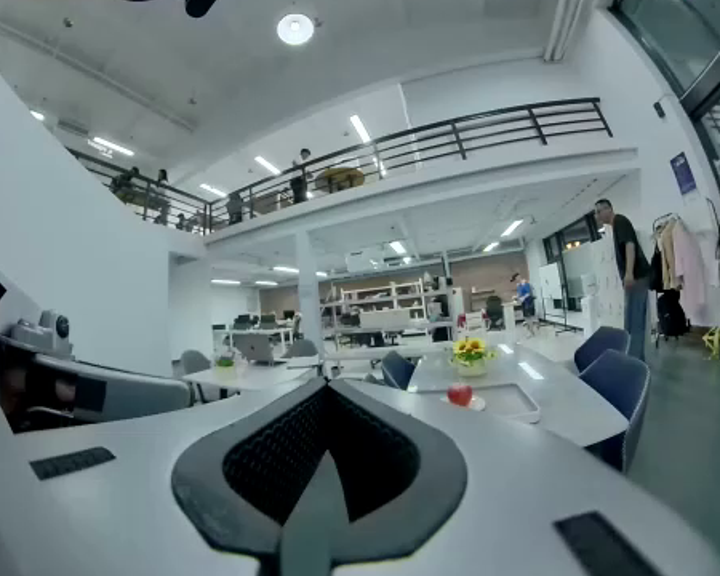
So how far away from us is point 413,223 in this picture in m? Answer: 4.63
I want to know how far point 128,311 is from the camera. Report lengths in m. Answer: 1.74
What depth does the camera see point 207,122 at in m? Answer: 4.19
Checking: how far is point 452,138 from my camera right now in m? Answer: 3.27
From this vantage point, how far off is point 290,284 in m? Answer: 7.03
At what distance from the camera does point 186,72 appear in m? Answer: 2.87
